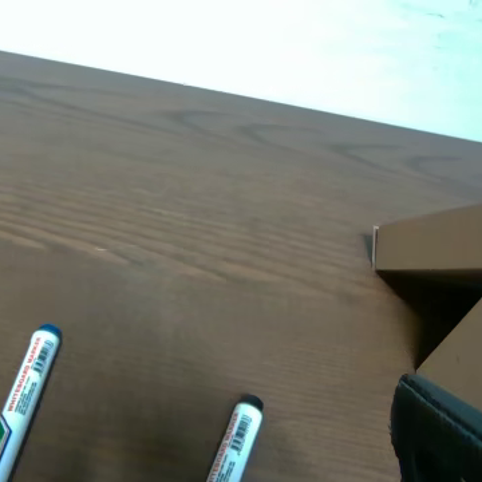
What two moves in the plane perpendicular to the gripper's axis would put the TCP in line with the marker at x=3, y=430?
left: 8.8 centimeters, down: 10.1 centimeters

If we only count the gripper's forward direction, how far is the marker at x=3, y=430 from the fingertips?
7.6 centimeters

